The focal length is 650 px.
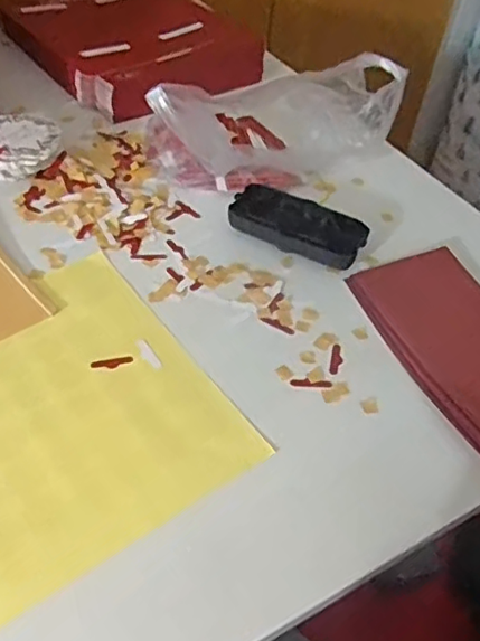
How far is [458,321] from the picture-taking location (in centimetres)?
50.5

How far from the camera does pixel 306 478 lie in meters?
0.404

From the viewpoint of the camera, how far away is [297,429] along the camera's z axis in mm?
426

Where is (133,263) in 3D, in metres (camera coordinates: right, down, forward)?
(-0.085, -0.046, 0.516)

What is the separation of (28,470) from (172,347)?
0.131 m

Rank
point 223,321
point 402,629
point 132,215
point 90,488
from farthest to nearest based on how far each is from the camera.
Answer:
point 402,629 → point 132,215 → point 223,321 → point 90,488

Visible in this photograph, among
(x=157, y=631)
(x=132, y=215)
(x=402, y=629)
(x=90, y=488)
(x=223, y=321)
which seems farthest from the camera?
(x=402, y=629)

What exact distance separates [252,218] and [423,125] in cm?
104.6

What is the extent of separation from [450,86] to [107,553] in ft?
4.332

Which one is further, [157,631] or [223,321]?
[223,321]

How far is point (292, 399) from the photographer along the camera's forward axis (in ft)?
1.454

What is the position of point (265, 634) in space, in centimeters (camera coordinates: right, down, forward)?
(1.4, 17.2, 35.8)

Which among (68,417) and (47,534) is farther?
(68,417)

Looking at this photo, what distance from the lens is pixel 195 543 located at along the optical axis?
375 millimetres

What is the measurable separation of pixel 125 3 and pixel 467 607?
0.766m

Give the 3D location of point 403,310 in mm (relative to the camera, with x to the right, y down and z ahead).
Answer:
(123, -8, 500)

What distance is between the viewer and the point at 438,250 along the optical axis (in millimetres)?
553

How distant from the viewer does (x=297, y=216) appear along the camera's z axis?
0.561 meters

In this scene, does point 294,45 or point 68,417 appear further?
point 294,45

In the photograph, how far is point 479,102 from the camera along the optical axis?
136.1 centimetres

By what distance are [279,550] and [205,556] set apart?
0.043 metres

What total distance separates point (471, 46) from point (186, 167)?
1.012 metres

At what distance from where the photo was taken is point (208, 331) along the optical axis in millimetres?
476
